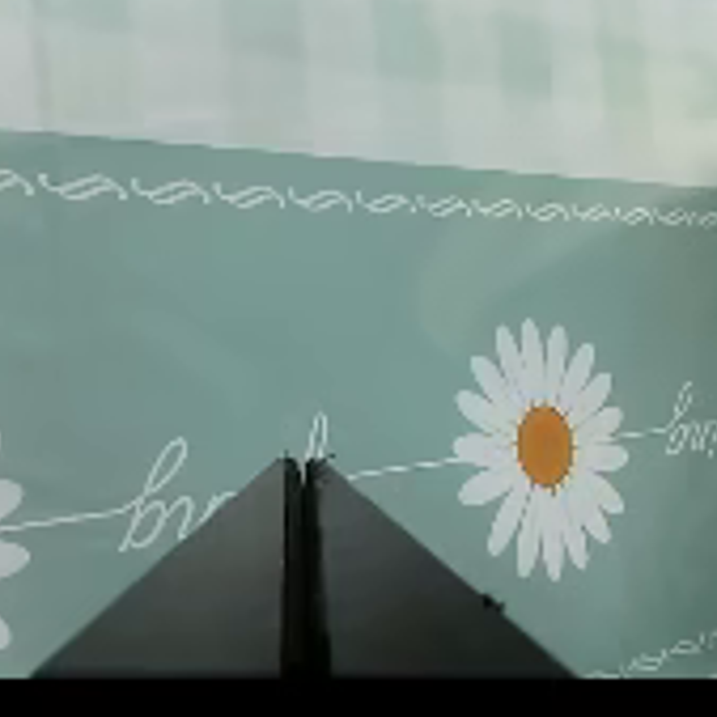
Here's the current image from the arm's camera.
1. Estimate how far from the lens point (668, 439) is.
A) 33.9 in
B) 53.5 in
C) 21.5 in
C)
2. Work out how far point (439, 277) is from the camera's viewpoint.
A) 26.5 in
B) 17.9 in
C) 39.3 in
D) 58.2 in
B)
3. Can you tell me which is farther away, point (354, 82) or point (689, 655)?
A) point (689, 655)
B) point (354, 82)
A)
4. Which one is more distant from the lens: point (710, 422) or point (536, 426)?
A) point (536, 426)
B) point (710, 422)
B)
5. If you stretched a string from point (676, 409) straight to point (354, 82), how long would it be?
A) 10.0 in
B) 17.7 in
A)
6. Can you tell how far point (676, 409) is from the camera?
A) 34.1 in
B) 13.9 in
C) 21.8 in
C)
